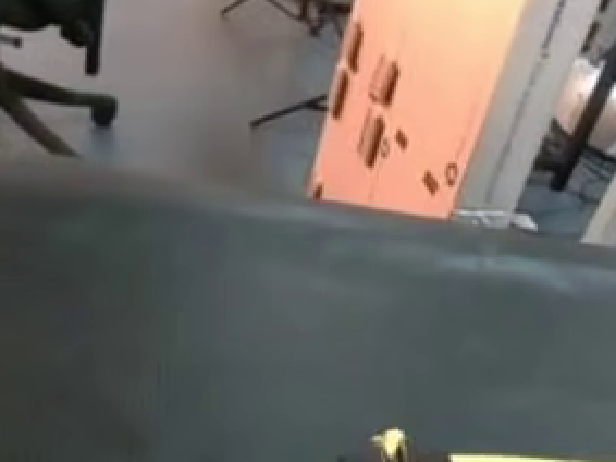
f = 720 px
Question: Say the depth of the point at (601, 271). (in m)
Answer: 0.368

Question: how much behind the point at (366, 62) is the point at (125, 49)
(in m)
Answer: 1.013

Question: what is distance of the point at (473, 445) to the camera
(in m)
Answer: 0.247

